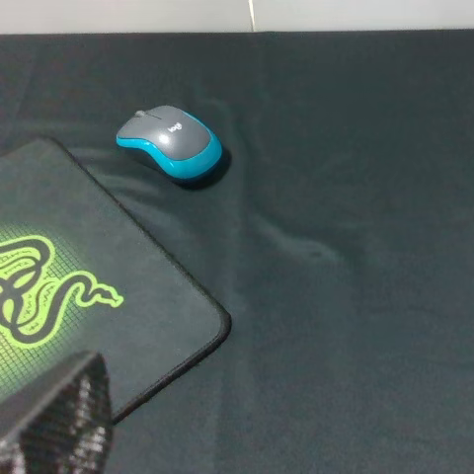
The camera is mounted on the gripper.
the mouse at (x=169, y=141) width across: 2in.
